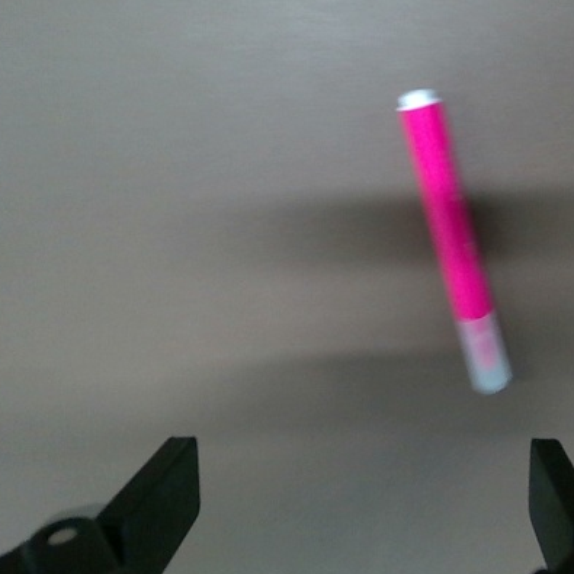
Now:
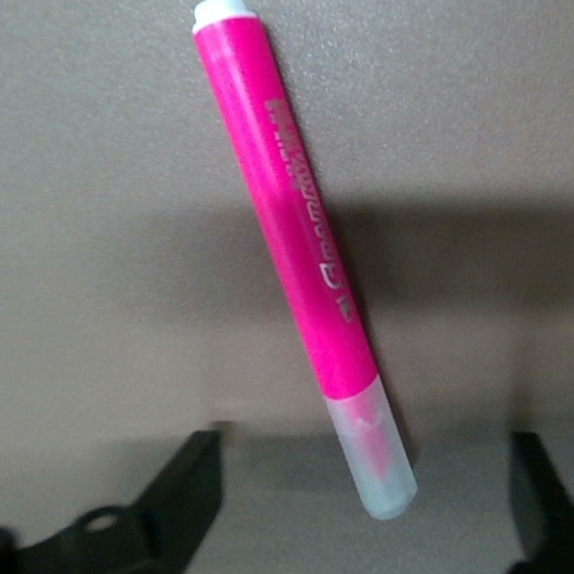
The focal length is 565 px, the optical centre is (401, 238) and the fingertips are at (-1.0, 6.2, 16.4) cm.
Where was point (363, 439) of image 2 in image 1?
[479, 345]
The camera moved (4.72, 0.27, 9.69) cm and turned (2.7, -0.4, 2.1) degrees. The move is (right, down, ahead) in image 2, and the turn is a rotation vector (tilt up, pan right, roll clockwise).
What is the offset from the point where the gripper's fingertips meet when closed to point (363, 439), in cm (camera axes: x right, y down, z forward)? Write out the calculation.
Match in image 1: (479, 345)
Lens distortion: small
Without the rotation = (479, 345) rotated by (-2.7, 0.4, -2.1) degrees = (488, 370)
Disparity in x = 488 - 363 = 125 px
Pixels from centre = 488 - 401 = 87 px
Depth = (focal length * move right - pixels from centre * move ahead) / disparity = (565 * 4.72 - 87 * 9.69) / 125 = (2666.8 - 843.03) / 125 = 1823.77 / 125 = 14.6 cm
Right of the camera = (x - centre x) * depth / focal length = (363 - 401) * 14.6 / 565 = -1.0 cm
Down from the camera = (y - centre y) * depth / focal length = (439 - 238) * 14.6 / 565 = 5.2 cm
From the fingertips = (right, down, depth) - fingertips = (-1.0, 5.2, 14.6) - (-1.0, 6.2, 16.4) = (0.0, -1.0, -1.8) cm
If I closed now, would that point be between the fingertips? maybe
